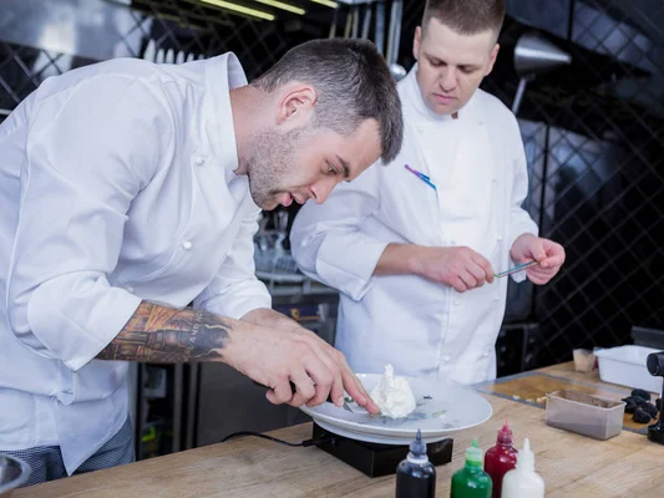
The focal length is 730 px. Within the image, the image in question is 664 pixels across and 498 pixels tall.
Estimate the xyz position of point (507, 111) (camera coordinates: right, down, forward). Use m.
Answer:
(0.56, -0.44, 2.33)

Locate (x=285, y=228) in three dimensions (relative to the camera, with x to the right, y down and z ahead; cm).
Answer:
(-23, -10, 366)

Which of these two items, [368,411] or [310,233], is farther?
[310,233]

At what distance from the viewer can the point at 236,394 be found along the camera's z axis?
2.85 meters

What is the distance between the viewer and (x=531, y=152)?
387 cm

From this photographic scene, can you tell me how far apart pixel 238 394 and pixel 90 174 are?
1.91 meters

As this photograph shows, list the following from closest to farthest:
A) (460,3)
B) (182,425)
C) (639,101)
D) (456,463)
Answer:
1. (456,463)
2. (460,3)
3. (182,425)
4. (639,101)

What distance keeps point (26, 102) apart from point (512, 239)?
146cm

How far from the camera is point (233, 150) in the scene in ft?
4.31

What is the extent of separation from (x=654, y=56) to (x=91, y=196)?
318 centimetres

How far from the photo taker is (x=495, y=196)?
2167mm

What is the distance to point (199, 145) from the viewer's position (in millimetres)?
1291

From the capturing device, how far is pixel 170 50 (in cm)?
310

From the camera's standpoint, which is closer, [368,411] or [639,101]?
[368,411]

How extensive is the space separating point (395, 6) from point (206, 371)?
7.37 ft

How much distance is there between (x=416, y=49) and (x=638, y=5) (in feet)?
6.69

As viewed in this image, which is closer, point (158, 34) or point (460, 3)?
point (460, 3)

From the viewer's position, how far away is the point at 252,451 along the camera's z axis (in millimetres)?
1283

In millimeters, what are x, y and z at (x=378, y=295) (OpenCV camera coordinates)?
(131, 133, 2069)

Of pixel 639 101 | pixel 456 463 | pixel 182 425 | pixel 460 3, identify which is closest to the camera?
pixel 456 463

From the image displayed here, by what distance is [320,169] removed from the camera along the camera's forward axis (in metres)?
1.31

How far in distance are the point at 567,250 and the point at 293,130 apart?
282 cm

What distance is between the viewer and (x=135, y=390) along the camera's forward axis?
2.71 m
